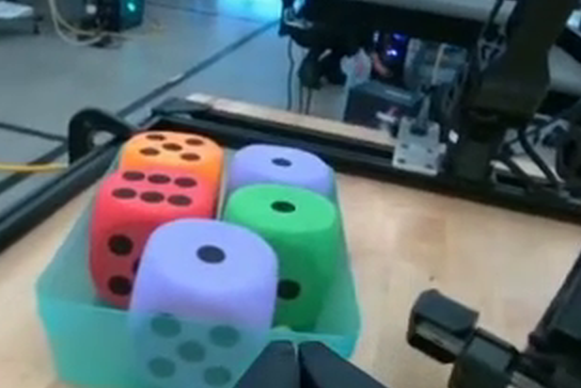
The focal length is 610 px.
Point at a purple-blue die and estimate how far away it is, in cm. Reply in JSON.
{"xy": [204, 298], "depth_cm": 32.0}
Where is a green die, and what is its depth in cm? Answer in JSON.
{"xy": [286, 213], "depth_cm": 40.6}
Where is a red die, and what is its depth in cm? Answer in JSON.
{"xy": [149, 198], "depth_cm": 41.2}
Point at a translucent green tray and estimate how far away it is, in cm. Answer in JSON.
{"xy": [104, 353], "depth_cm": 34.2}
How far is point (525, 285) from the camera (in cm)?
52.3
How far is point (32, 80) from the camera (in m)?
3.42
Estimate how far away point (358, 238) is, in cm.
56.5
